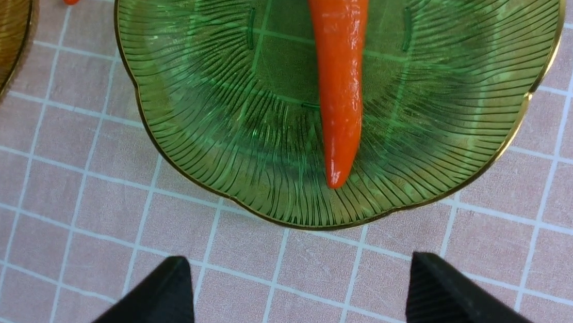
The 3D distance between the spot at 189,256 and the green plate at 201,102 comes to 0.103 m.
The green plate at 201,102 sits 0.309 m from the camera.
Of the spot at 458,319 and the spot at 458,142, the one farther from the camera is the spot at 458,142.
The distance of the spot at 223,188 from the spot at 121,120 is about 0.100 m.
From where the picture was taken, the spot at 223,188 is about 0.278 m away.
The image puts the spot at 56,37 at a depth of 0.337 m.
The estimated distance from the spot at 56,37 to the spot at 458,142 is 0.283 m.
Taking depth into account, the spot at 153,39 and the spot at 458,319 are 0.266 m apart.
